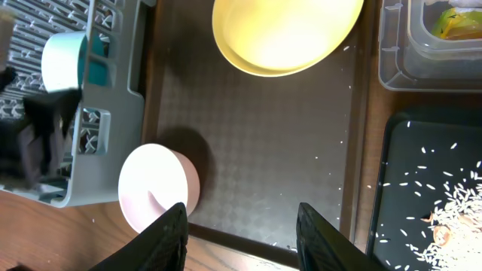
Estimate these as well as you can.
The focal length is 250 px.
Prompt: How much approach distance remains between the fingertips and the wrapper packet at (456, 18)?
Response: 16.6 cm

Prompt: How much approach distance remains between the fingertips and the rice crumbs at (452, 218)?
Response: 9.9 cm

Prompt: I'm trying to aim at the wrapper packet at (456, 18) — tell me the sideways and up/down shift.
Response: 19.0 cm right and 7.5 cm up

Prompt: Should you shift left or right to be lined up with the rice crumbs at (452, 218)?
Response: right

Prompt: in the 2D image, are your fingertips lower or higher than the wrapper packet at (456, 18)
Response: lower

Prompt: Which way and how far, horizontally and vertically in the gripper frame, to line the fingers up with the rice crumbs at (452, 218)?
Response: 19.4 cm right and 9.0 cm down

